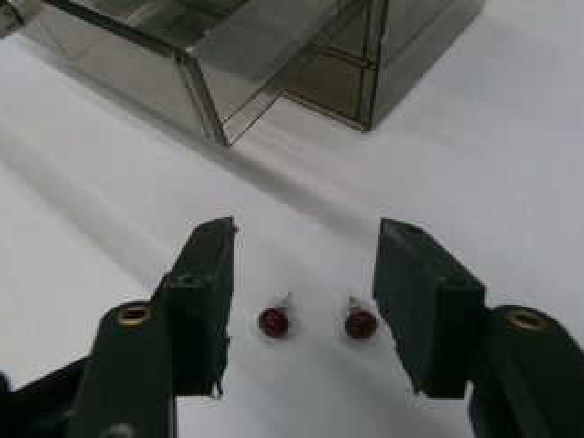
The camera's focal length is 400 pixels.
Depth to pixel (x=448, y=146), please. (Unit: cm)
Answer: 19.0 cm
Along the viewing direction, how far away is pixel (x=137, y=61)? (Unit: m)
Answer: 0.100 m
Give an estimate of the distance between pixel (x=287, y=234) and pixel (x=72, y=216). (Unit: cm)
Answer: 10.3 cm
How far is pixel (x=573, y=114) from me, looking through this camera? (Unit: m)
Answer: 0.197 m
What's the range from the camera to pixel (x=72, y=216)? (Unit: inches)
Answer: 7.1 in
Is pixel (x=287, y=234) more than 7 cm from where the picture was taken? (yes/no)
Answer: yes
